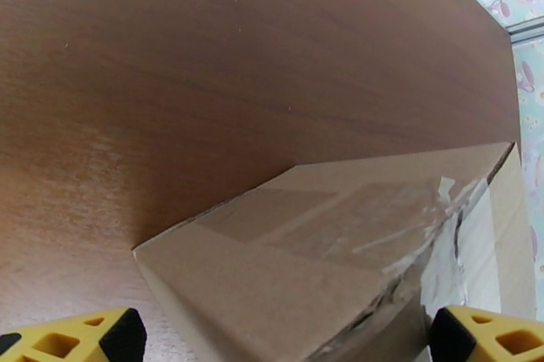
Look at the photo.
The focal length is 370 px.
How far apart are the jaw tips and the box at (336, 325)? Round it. 2 centimeters.
